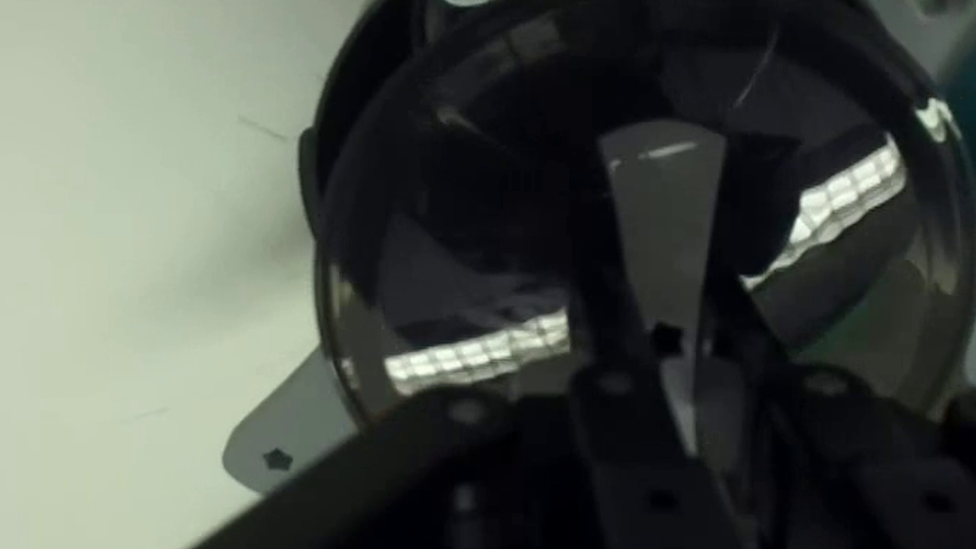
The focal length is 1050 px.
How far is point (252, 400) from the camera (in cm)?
33.2
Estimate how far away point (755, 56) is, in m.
0.166
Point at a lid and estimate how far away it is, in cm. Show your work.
Pixel: (483, 222)
Endpoints: (330, 185), (969, 178)
Size in the image = √((969 - 330)² + (185 - 178)²) = 639 px
Actual size ≈ 10.9 cm
Distance from the camera = focal length × actual size / size in the image = 1050 × 10.9 / 639 = 17.9 cm
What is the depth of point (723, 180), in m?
0.173
